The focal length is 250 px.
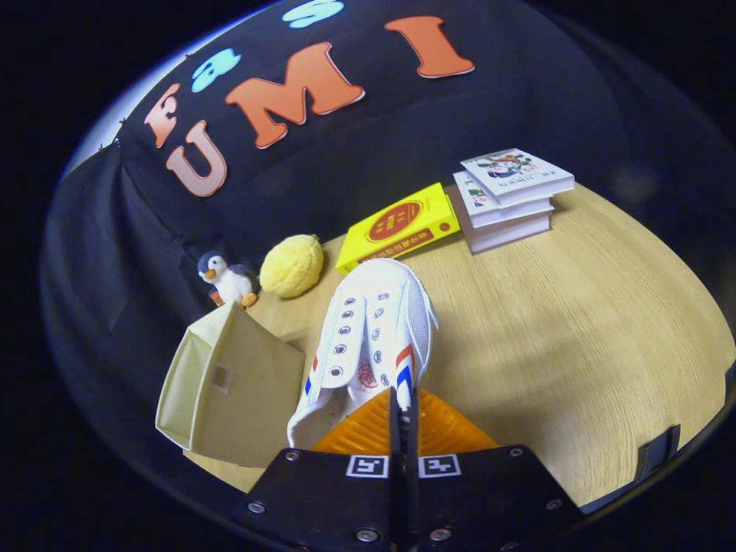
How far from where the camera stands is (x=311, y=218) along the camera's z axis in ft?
2.637

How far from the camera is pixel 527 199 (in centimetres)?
33.2

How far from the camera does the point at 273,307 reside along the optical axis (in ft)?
2.046

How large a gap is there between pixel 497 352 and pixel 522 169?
1.270ft

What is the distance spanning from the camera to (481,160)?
487 millimetres

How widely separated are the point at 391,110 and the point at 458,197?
0.340 metres

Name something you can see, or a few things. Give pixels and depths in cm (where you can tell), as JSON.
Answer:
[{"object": "yellow book", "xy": [399, 227], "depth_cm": 47.4}, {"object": "worktop", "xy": [579, 337], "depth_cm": 20.1}, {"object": "cream storage box", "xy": [234, 387], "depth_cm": 24.6}, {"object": "white shoe", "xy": [372, 337]}, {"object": "small penguin toy", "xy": [228, 280], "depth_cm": 68.2}, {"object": "yellow plush ball", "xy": [292, 265], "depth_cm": 53.3}]

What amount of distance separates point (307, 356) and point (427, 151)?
637 mm

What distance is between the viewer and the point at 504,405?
0.193 m

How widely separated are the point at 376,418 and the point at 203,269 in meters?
0.733

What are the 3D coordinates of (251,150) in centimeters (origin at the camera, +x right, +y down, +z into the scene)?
(-38.5, -45.1, 64.2)

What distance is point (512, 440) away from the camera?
0.158 meters

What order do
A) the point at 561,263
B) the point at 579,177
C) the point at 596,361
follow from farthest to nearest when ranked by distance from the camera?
1. the point at 579,177
2. the point at 561,263
3. the point at 596,361

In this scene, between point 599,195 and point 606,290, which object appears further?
point 599,195

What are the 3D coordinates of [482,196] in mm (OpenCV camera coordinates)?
(204, -171, 406)

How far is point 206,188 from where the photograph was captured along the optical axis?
0.754m

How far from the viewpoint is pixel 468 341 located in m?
0.283

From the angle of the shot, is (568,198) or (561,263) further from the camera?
(568,198)
